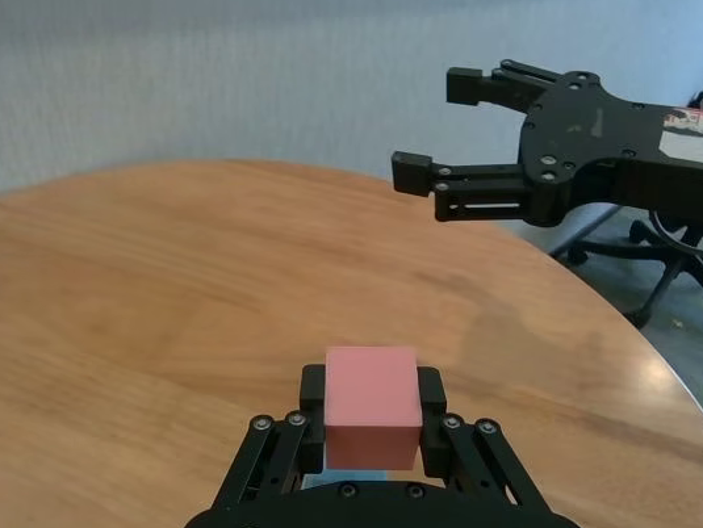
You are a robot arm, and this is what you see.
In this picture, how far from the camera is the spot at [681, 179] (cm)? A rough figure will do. 21 cm
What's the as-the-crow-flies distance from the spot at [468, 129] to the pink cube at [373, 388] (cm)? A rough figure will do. 87 cm
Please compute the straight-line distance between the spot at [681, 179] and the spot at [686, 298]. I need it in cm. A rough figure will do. 195 cm
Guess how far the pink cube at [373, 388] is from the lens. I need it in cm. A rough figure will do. 17 cm
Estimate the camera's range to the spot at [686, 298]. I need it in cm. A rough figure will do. 184 cm
